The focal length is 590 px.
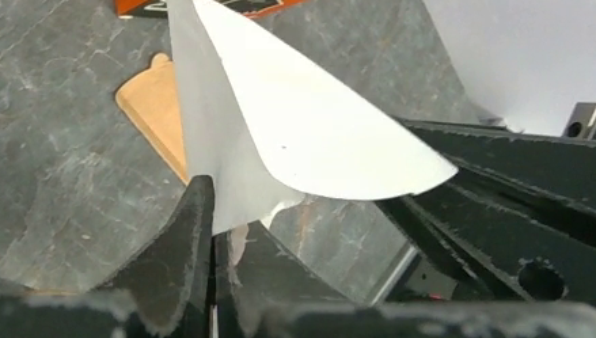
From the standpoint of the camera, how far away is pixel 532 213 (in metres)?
0.142

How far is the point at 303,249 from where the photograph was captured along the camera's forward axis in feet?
1.724

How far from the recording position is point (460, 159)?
0.488ft

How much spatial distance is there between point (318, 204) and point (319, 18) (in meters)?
0.175

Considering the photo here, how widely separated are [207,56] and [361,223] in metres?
0.451

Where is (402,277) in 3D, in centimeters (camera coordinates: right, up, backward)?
(10.0, -10.6, -61.1)

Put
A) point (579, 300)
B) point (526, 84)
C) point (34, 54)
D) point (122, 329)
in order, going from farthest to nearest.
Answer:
point (526, 84) > point (34, 54) > point (579, 300) > point (122, 329)

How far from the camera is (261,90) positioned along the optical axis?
0.141 metres

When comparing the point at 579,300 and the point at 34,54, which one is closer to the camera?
the point at 579,300

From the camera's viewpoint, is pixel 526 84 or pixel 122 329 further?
pixel 526 84

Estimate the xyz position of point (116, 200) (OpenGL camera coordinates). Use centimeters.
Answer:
(-12.8, -2.2, -40.2)

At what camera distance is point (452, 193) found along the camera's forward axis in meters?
0.149

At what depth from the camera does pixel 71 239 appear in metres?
0.379

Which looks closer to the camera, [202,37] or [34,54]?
[202,37]

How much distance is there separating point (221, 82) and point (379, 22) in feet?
1.661

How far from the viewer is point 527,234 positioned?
0.139m

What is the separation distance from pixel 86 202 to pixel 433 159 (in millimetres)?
300

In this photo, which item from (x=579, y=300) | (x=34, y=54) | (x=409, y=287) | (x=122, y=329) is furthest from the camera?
(x=409, y=287)

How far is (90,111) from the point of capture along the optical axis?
1.282 feet

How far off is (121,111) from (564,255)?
1.096 feet

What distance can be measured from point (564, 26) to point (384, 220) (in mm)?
286

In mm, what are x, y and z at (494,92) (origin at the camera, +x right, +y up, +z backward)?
(238, 95, -749)

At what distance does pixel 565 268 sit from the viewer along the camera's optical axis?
0.134 meters
